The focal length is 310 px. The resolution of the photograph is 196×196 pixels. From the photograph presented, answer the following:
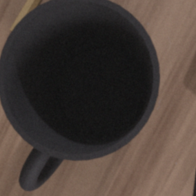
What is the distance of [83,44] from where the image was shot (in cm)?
22.8

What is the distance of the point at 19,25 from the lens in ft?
0.485

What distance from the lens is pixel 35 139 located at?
14.7cm

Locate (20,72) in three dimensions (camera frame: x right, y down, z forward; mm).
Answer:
(-41, -13, 169)

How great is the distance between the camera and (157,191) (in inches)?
9.54

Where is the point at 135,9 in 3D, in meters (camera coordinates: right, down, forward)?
(0.030, -0.070, 0.250)

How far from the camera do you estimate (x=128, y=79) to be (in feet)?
0.803

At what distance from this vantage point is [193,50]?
24.3 cm

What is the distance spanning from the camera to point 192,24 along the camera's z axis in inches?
9.62

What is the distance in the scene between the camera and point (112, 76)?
0.247 m
